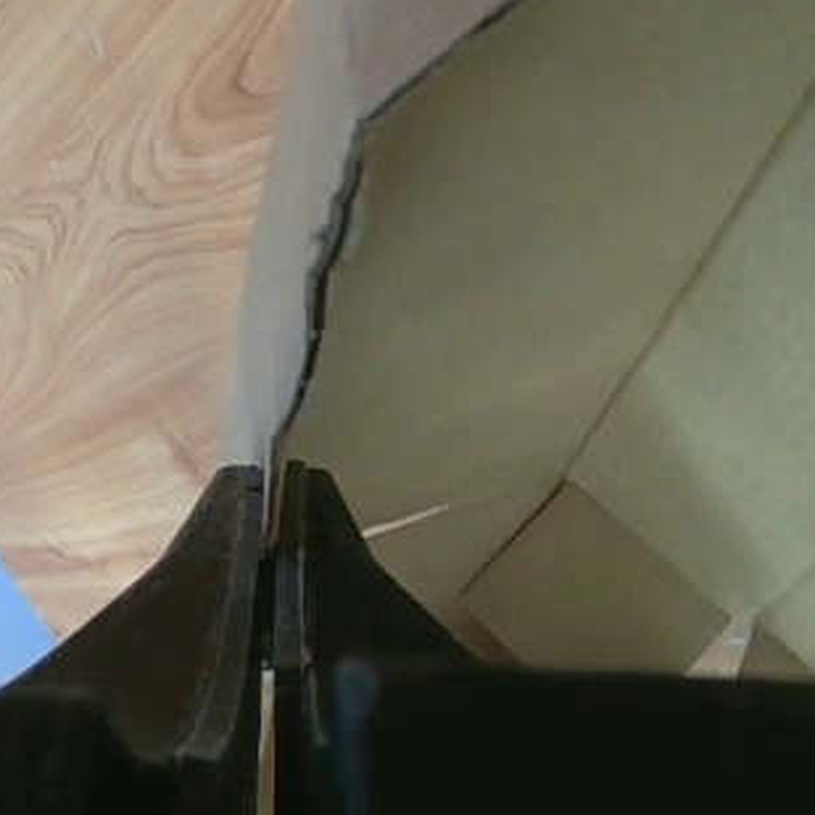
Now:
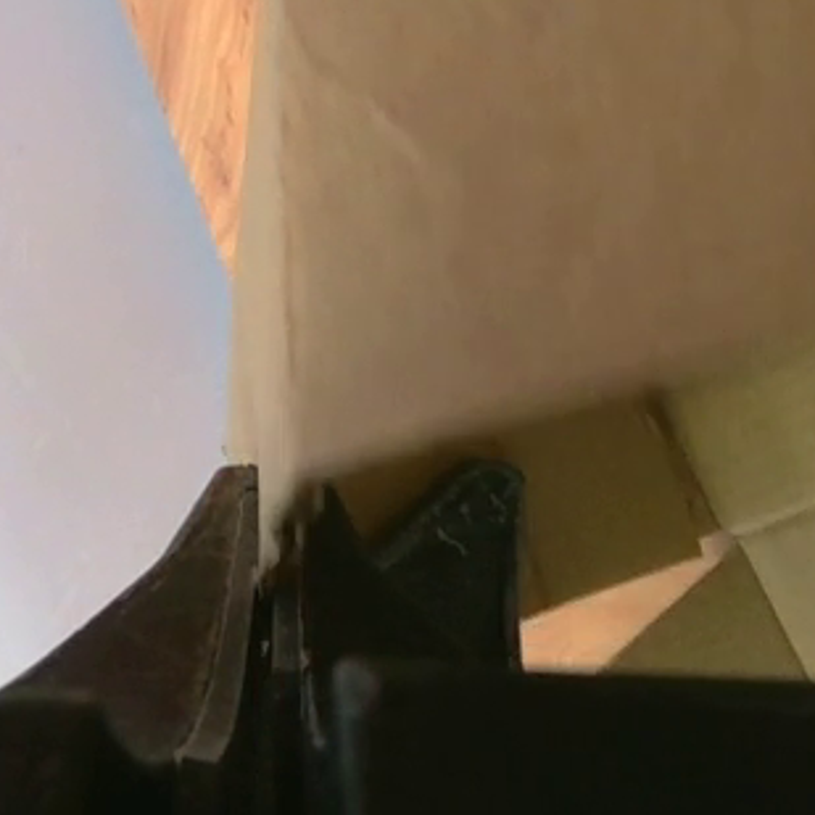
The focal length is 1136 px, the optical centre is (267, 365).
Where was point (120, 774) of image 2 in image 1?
on the gripper
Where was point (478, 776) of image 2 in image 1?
on the gripper
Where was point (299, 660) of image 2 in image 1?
on the gripper
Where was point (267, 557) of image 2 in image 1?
on the gripper
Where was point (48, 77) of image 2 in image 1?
out of view
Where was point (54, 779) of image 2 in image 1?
on the gripper
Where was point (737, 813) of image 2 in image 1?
on the gripper
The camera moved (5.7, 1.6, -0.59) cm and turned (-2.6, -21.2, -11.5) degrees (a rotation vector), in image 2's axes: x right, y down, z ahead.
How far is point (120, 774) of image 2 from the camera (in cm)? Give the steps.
Match in image 1: it moves with the camera, so can't triangulate
Depth ≈ 3.9 cm
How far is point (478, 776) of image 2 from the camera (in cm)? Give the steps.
Match in image 1: it moves with the camera, so can't triangulate
Depth ≈ 3.3 cm
